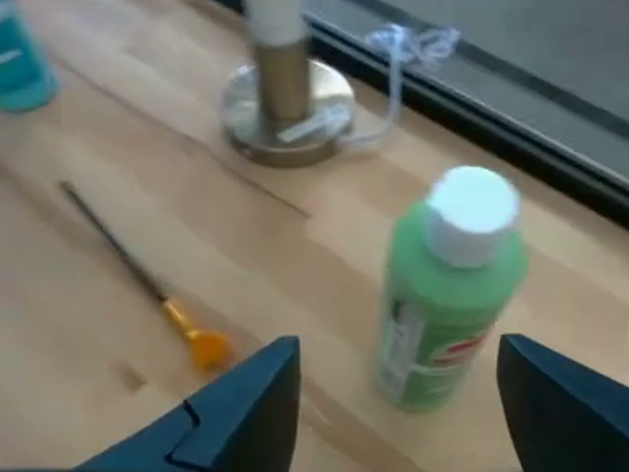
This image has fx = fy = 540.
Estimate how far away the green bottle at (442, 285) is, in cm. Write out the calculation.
Real size ≈ 4.5 cm
Endpoints: (388, 253), (497, 319)
Apparent size = sqrt((497 - 388)^2 + (319 - 253)^2) = 127 px
Depth = focal length * real size / apparent size = 540 * 4.5 / 127 = 19.1 cm
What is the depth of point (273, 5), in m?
0.305
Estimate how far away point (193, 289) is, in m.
0.330
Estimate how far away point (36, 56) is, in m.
0.385
